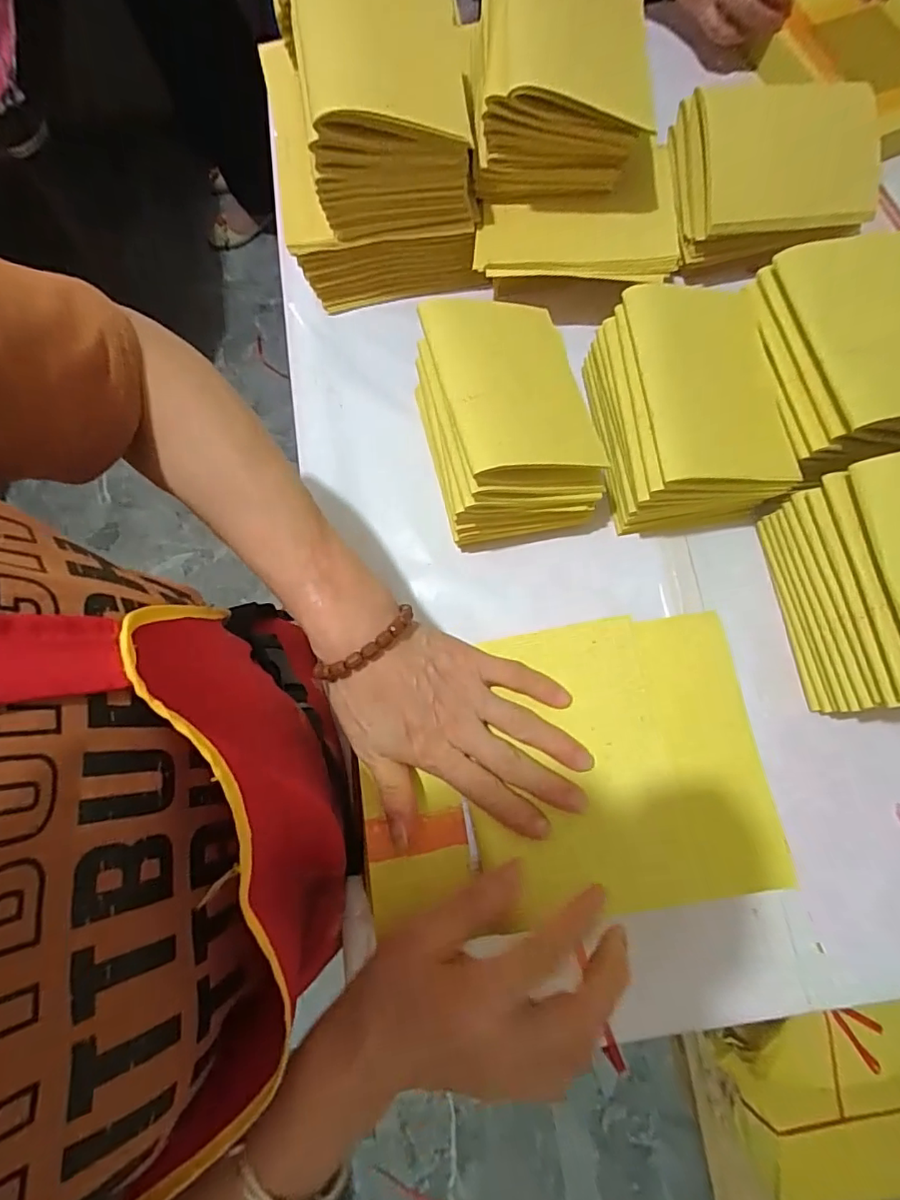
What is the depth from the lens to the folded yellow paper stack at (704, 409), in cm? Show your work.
Opposite edges: (655, 284), (711, 526)
Actual span parallel to the image plane ≈ 20.2 cm
Span in the image = √((711 - 655)² + (526 - 284)²) = 248 px
Focal length ≈ 560 px
Distance from the camera = focal length × actual span / span in the image = 560 × 20.2 / 248 = 45.6 cm
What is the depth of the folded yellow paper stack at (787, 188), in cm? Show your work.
Opposite edges: (671, 176), (879, 176)
Actual span parallel to the image plane ≈ 18.5 cm
Span in the image = 879 - 671 = 208 px
Distance from the camera = focal length × actual span / span in the image = 560 × 18.5 / 208 = 49.8 cm
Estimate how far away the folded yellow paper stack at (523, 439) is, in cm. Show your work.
Opposite edges: (472, 298), (536, 537)
Actual span parallel to the image plane ≈ 19.4 cm
Span in the image = √((536 - 472)² + (537 - 298)²) = 247 px
Distance from the camera = focal length × actual span / span in the image = 560 × 19.4 / 247 = 44.0 cm
